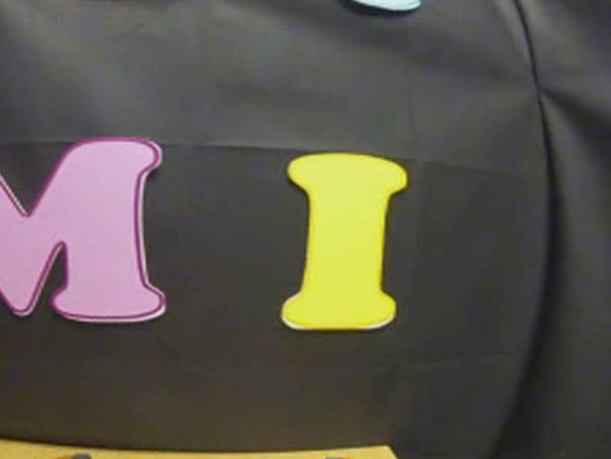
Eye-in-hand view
Input: So how far away from us is pixel column 232, row 150 in this picture? Measure in metres. A rough figure will do. Digits only.
Output: 0.59
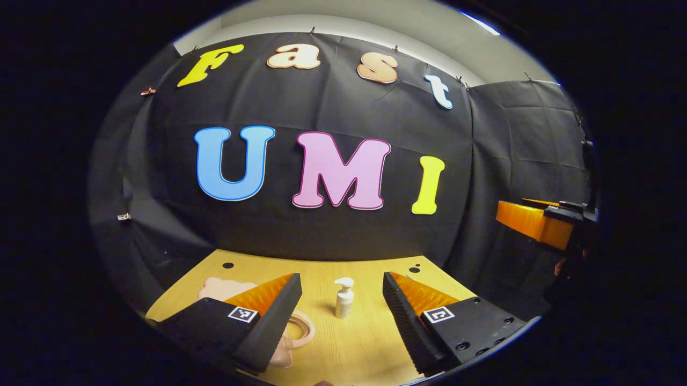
Input: So how far away from us is pixel column 366, row 214 in this picture? Measure in metres. A rough figure will do. Digits only.
Output: 0.70
